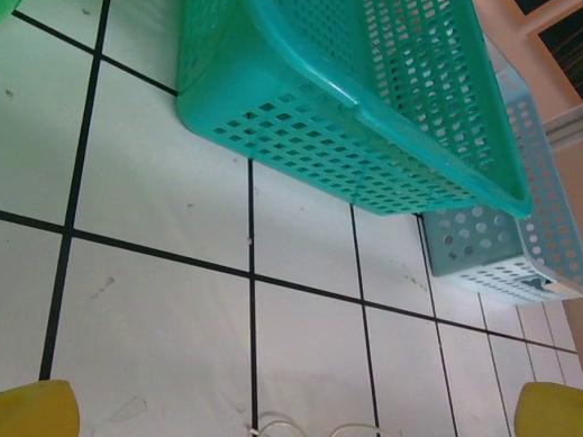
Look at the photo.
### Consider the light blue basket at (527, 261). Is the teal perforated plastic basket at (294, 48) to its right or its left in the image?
left

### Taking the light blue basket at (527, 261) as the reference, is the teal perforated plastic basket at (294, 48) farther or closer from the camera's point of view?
closer

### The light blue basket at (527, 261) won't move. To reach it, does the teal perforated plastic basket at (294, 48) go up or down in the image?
down

